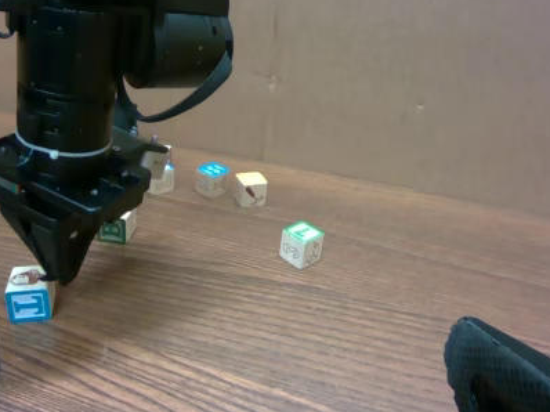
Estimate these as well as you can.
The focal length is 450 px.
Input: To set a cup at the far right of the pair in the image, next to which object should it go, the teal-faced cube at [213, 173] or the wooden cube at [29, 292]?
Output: the teal-faced cube
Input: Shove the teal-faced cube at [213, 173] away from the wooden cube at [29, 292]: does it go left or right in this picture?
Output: right
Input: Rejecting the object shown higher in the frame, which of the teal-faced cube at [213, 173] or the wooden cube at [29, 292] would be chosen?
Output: the wooden cube
